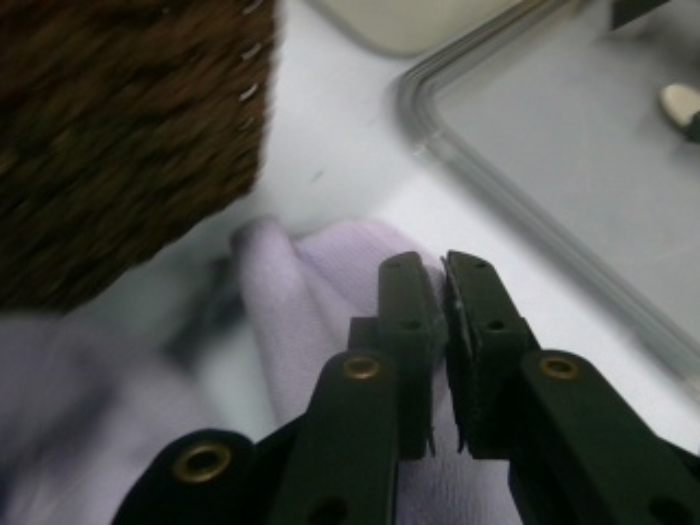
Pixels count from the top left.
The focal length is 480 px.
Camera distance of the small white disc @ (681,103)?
Approximately 9.1 inches
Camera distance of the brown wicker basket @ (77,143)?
Approximately 3.4 inches
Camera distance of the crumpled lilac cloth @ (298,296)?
Approximately 4.2 inches
